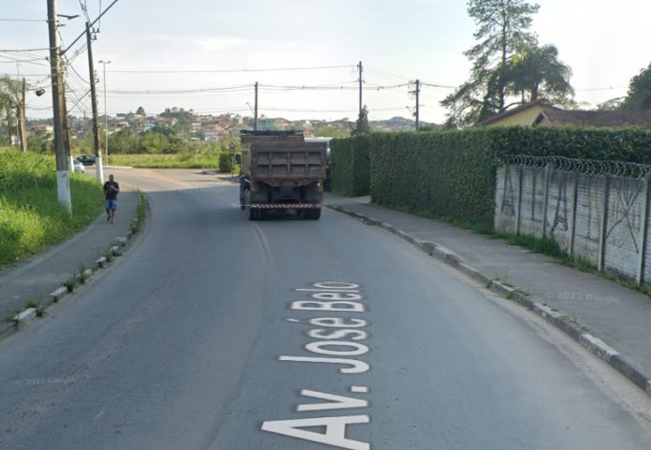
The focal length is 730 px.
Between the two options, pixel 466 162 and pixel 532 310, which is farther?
pixel 466 162

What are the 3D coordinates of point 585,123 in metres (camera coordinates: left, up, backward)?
(-12.52, 4.85, -35.16)

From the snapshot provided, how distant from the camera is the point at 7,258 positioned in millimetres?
14703

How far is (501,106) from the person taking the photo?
56.5 metres

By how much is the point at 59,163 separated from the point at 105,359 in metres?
15.3

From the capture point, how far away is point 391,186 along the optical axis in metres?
28.6

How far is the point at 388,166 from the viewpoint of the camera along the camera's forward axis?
1144 inches

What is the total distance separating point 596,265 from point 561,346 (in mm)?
5092

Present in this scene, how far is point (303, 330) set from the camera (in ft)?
29.6

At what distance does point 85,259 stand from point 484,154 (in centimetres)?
1044

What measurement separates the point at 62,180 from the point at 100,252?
644cm

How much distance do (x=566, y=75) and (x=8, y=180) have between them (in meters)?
43.2

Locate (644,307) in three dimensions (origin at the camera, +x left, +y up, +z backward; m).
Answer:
(-4.39, -1.13, -10.05)

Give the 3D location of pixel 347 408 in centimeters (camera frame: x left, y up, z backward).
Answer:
(-19, -155, -617)

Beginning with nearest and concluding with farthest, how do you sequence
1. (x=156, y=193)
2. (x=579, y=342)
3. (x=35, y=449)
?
(x=35, y=449) → (x=579, y=342) → (x=156, y=193)

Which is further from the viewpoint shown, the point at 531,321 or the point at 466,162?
the point at 466,162

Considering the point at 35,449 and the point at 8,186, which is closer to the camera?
the point at 35,449

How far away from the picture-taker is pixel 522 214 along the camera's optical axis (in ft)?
56.7

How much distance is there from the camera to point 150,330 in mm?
9062

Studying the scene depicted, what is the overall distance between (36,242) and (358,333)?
10786 millimetres

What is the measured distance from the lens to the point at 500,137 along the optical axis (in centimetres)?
1873

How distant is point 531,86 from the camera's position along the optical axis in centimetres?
5466

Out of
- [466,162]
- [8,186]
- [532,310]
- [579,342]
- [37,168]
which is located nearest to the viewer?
[579,342]
